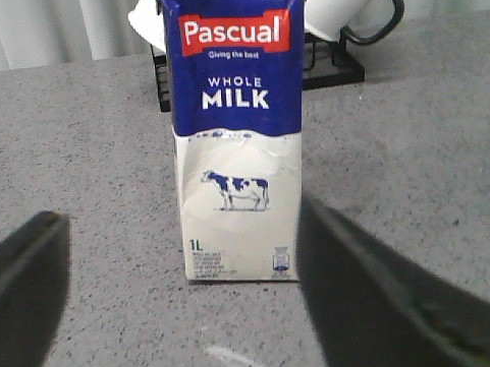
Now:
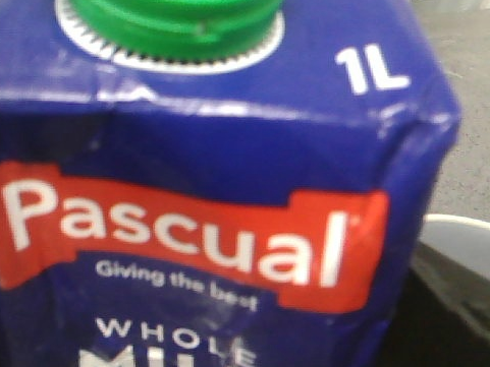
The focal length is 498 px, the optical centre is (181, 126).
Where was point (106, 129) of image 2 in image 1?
moved
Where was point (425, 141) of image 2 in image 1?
moved
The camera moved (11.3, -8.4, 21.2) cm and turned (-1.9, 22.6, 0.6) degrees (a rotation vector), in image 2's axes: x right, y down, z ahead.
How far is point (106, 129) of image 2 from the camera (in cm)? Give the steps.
Match in image 1: it moved, so can't triangulate
Depth by eye ≈ 5.5 cm
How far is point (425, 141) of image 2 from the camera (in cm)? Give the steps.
Match in image 1: it moved, so can't triangulate
Depth by eye ≈ 5.3 cm
